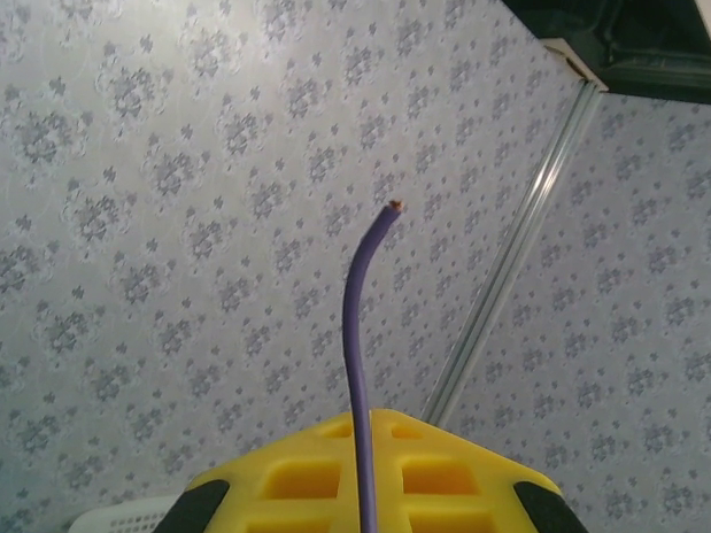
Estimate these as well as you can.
Depth reading at the point at [295, 67] (m)? Roughly is fine.
around 0.52 metres
Depth reading at the point at [499, 141] (m)? Roughly is fine.
around 0.77 metres
Depth reading at the point at [278, 140] (m)? Roughly is fine.
around 0.54 metres
Depth reading at the point at [447, 350] (m)? Roughly is fine.
around 0.94 metres
Depth reading at the point at [666, 470] (m)? Roughly is fine.
around 0.68 metres
Depth reading at the point at [55, 473] (m)? Roughly is fine.
around 0.54 metres
Report the point-to-point distance between the point at [499, 141] and the point at [295, 67]. [m] Roughly is fine.
around 0.41 metres
From this vantage point, how far off is the point at [447, 302] (m)? Roughly is fine.
around 0.87 metres
